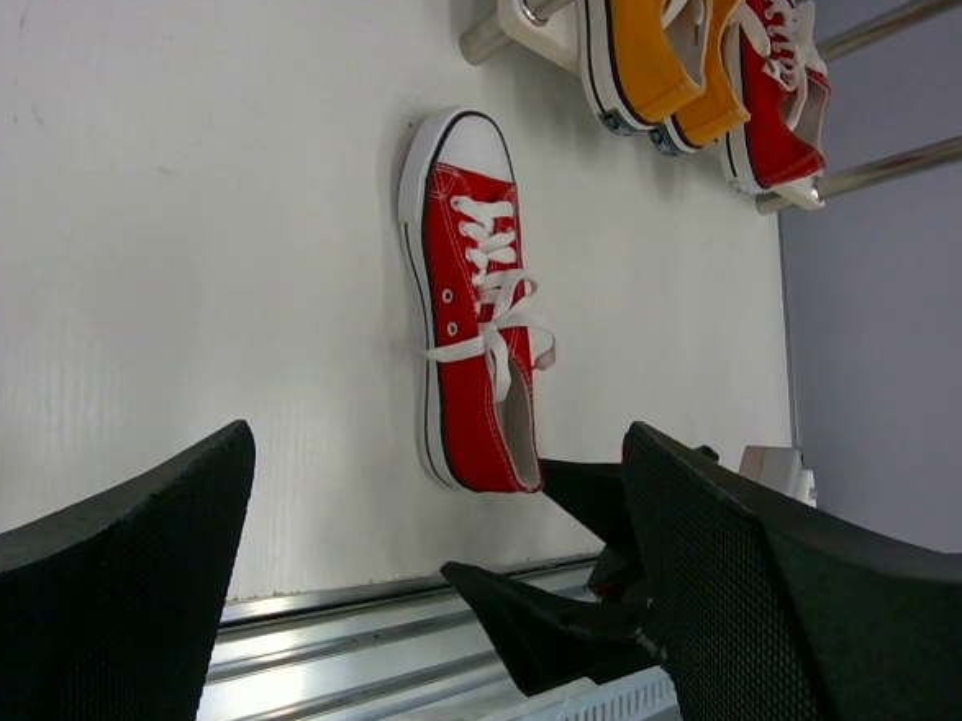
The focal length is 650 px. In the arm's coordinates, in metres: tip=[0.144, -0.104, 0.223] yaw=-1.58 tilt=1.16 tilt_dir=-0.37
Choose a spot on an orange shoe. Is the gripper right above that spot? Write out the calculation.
Orange shoe: pixel (644, 15)
Where the gripper would land: (167, 456)
Gap right in the picture ≈ 0.247 m
Gap up in the picture ≈ 0.288 m
Picture right, in the arm's axes = (cos(yaw), sin(yaw)) = (cos(-1.58), sin(-1.58)) = (-0.009, -1.000)
Picture up, in the arm's axes = (-sin(yaw), cos(yaw)) = (1.000, -0.009)
Move = gap right × picture right + gap up × picture up = 0.247 × (-0.009, -1.000) + 0.288 × (1.000, -0.009) = (0.286, -0.250) m
Goal = tip + move = (0.144, -0.104) + (0.286, -0.250) = (0.430, -0.354) m
Length of the move = √(0.286² + (-0.250)²) = 0.380 m
Lined up (within 0.02 m)? 0.380 ≥ 0.02, so no
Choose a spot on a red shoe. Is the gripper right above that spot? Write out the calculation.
Red shoe: pixel (459, 212)
Where the gripper would land: (167, 456)
Gap right in the picture ≈ 0.150 m
Gap up in the picture ≈ 0.149 m
Picture right, in the arm's axes = (cos(yaw), sin(yaw)) = (cos(-1.58), sin(-1.58)) = (-0.009, -1.000)
Picture up, in the arm's axes = (-sin(yaw), cos(yaw)) = (1.000, -0.009)
Move = gap right × picture right + gap up × picture up = 0.150 × (-0.009, -1.000) + 0.149 × (1.000, -0.009) = (0.148, -0.151) m
Goal = tip + move = (0.144, -0.104) + (0.148, -0.151) = (0.292, -0.255) m
Length of the move = √(0.148² + (-0.151)²) = 0.211 m
Lined up (within 0.02 m)? 0.211 ≥ 0.02, so no
